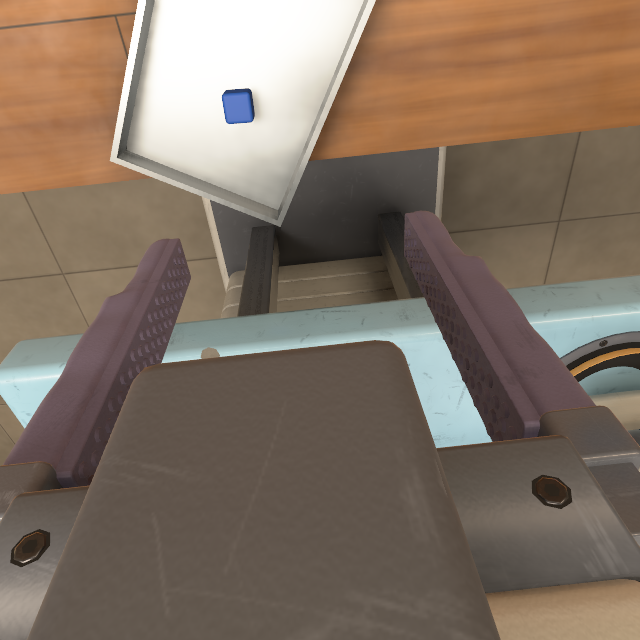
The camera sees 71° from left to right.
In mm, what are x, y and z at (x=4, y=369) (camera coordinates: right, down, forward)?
(-223, 35, 316)

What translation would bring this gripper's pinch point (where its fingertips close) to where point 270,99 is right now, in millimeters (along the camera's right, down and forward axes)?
(-34, -167, 229)

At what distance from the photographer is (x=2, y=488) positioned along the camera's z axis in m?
0.075

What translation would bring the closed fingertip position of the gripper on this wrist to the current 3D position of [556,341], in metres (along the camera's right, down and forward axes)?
(0.177, 0.043, 0.151)

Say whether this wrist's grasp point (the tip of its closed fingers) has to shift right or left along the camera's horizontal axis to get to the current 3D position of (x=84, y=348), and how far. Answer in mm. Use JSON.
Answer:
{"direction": "left", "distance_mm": 48}

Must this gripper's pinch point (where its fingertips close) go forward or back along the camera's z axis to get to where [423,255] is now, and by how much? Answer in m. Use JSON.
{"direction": "back", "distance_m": 0.026}

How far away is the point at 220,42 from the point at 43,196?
1082 millimetres

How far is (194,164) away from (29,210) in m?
1.070

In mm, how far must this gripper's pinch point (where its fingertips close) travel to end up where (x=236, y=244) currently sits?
952

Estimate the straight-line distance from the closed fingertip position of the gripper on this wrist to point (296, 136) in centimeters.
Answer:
28.6

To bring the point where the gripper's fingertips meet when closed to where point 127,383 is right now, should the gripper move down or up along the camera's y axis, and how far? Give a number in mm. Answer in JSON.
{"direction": "down", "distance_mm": 43}

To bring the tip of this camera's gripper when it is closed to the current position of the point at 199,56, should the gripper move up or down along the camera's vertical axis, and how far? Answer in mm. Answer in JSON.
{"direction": "up", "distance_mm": 192}

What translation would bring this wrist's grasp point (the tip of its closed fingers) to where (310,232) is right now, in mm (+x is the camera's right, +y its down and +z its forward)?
(-14, -183, 912)

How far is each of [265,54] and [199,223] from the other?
0.957 meters

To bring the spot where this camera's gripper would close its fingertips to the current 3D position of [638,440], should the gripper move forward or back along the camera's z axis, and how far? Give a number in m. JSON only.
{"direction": "forward", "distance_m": 0.098}

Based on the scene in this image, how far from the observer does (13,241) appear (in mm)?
1284

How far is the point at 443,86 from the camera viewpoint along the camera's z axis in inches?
15.75

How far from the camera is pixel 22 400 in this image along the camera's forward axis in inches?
12.72

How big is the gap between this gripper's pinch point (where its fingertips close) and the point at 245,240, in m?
0.945

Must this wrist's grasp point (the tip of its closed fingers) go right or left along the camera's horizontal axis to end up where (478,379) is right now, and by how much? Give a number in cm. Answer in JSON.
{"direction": "right", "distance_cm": 4.5}
